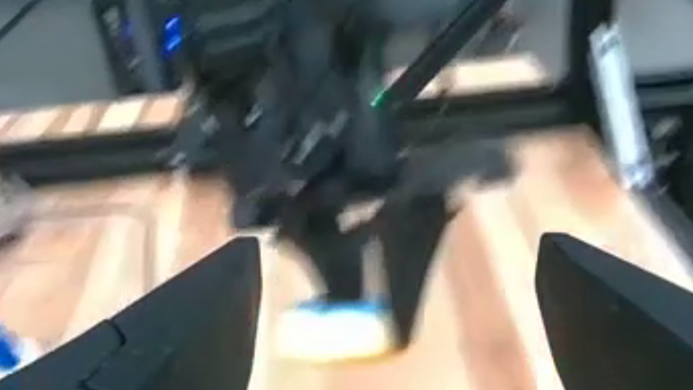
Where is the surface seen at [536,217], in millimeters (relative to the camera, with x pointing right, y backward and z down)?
(165, -573, 19)

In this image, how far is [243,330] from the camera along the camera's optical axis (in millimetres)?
94

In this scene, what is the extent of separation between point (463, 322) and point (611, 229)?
16.6 centimetres

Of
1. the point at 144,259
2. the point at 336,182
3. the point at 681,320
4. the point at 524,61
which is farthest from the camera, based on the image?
the point at 524,61

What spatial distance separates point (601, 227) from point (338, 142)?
12.52 inches

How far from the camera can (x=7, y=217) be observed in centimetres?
60.4

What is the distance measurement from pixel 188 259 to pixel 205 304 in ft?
1.664

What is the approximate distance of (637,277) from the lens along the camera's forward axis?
0.289ft

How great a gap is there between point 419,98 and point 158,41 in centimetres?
147.0

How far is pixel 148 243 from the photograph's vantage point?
0.595 meters

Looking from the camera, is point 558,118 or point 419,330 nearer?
point 419,330

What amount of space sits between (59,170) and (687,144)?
671 millimetres

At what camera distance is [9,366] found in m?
0.345

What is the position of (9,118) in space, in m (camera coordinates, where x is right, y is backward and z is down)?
(-0.426, -0.817, -0.097)

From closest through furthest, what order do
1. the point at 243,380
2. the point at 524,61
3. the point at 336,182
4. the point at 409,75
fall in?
the point at 243,380
the point at 336,182
the point at 409,75
the point at 524,61

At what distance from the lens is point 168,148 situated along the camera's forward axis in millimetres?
704

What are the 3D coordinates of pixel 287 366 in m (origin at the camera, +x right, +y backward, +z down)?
(-0.041, -0.464, 0.118)

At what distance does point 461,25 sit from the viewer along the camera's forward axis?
0.639 meters

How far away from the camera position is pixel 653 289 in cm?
8.4

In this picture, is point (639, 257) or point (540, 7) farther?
point (540, 7)

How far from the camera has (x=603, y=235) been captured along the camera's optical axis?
0.543 meters

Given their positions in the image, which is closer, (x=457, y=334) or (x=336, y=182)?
(x=336, y=182)

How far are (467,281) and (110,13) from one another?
77.38 inches
